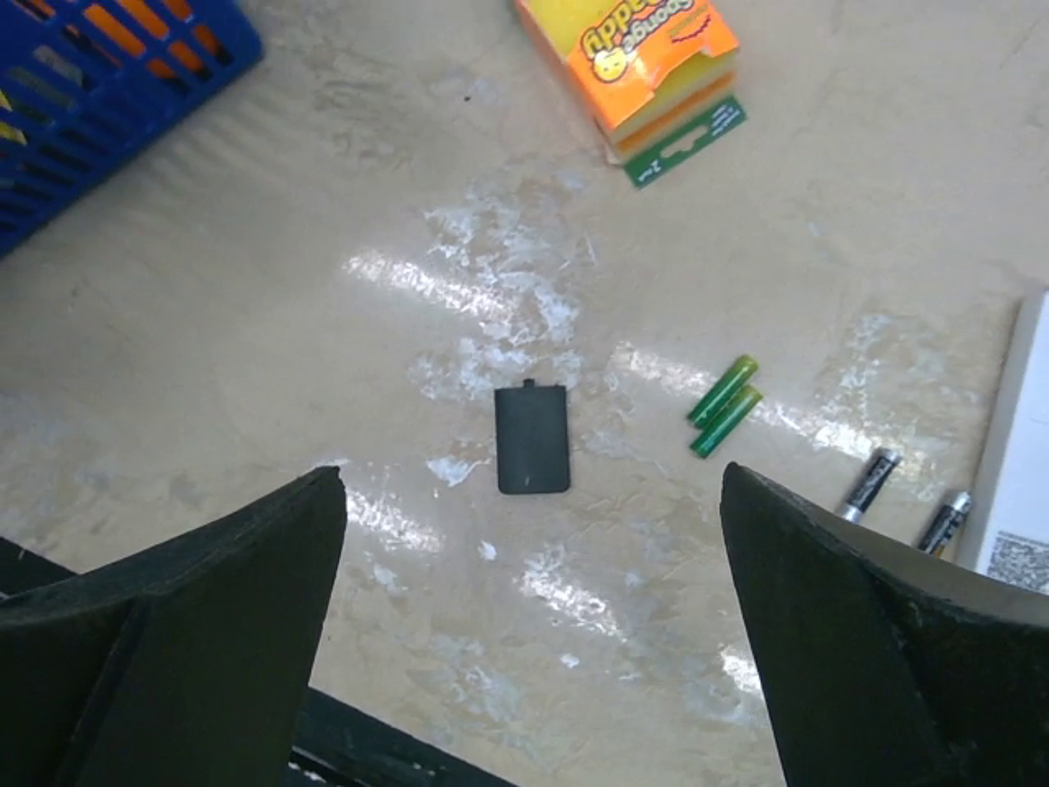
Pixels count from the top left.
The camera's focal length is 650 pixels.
> What is the longest dimension of the small black cover near (533, 410)?
A: 0.11 m B: 0.06 m
B: 0.06 m
> Do you know how wide the small black cover near (533, 410) is?
A: 0.04 m B: 0.05 m
A: 0.04 m
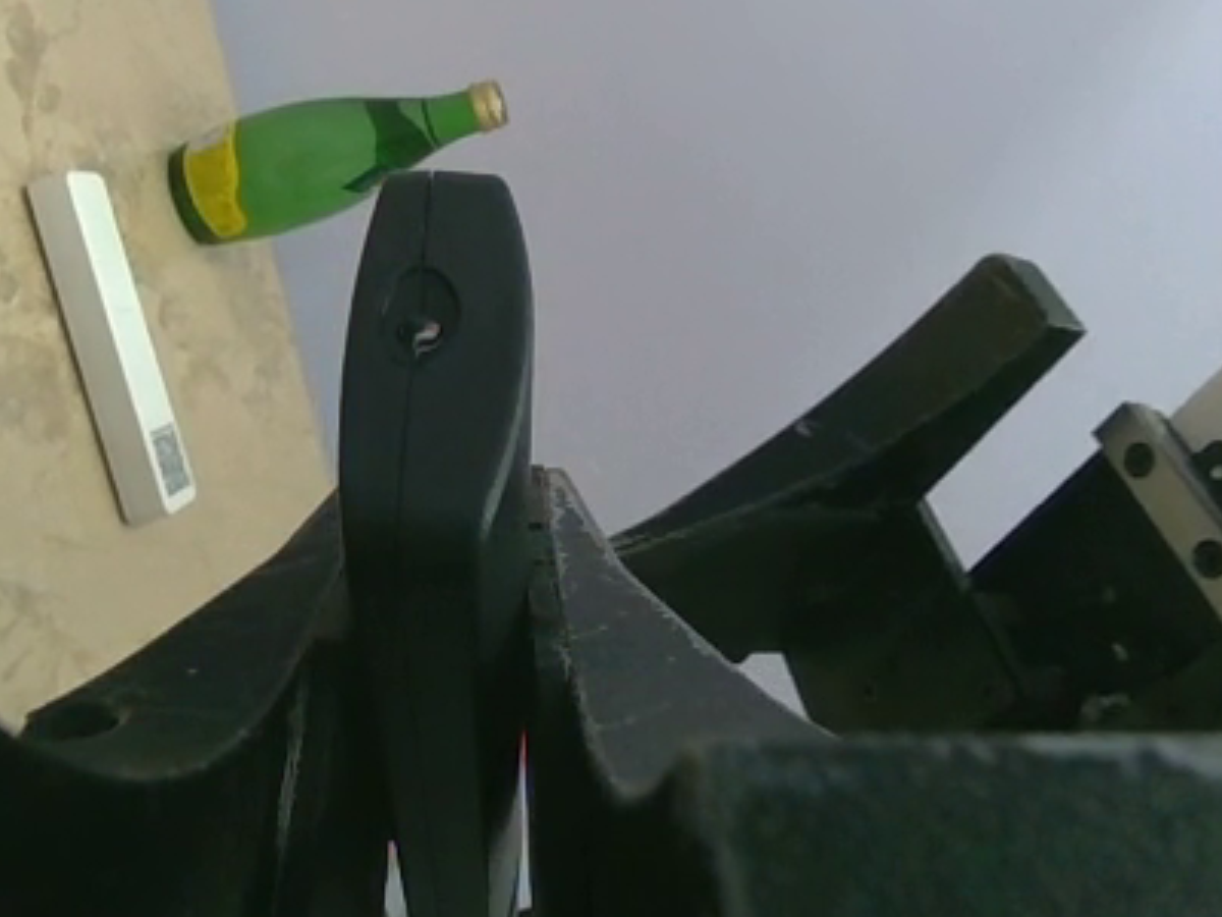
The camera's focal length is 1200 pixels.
> What is the longest dimension of the white bar near (77, 236)?
A: 0.23 m B: 0.35 m C: 0.09 m D: 0.15 m
D: 0.15 m
> Do you know how wide the white bar near (77, 236) is in metres? Round it.
0.03 m
